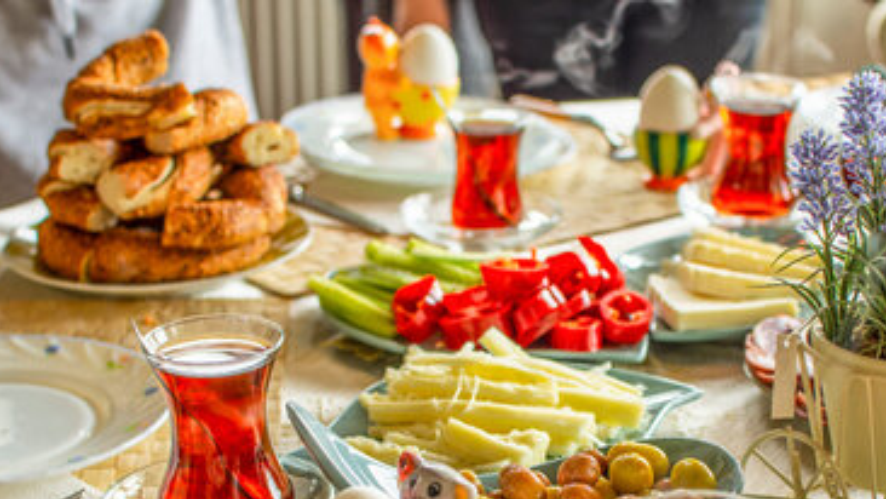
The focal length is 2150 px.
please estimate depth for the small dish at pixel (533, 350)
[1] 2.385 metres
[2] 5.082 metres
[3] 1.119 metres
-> 3
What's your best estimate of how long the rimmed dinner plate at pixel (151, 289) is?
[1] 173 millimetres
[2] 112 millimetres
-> 1
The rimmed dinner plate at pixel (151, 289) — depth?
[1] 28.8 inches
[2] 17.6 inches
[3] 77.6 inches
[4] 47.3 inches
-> 4
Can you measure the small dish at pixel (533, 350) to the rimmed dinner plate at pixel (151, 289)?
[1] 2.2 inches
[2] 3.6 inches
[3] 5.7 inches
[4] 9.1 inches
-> 4
